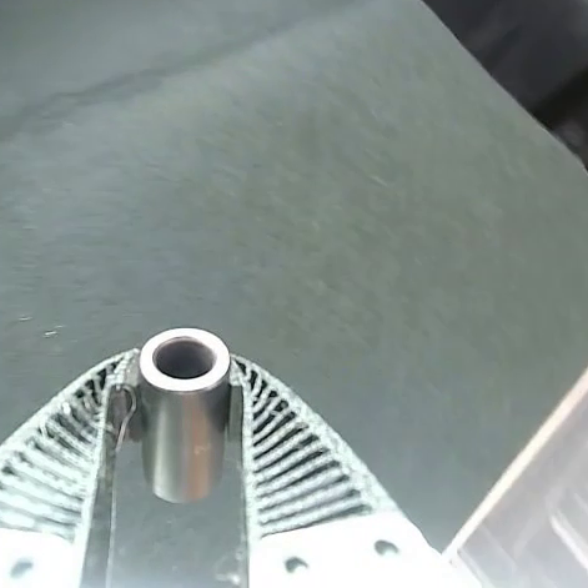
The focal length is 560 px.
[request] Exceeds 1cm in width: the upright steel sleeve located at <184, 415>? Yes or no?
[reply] yes
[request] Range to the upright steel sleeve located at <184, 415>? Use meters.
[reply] Looks like 0.121m.
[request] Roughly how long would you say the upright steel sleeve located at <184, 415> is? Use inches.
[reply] It's about 1.7in long.
